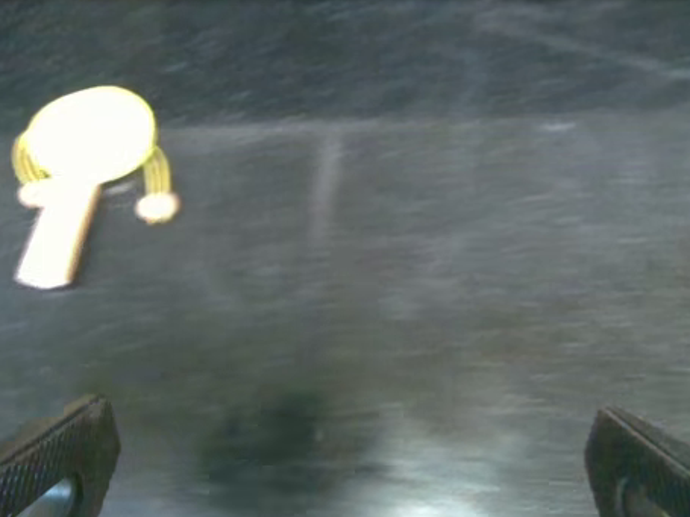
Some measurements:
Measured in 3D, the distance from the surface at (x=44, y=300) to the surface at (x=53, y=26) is 6.0 inches.
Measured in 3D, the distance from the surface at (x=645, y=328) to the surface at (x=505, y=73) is 6.4 inches.
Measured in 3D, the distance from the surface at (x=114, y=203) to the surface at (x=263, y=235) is 2.9 inches.
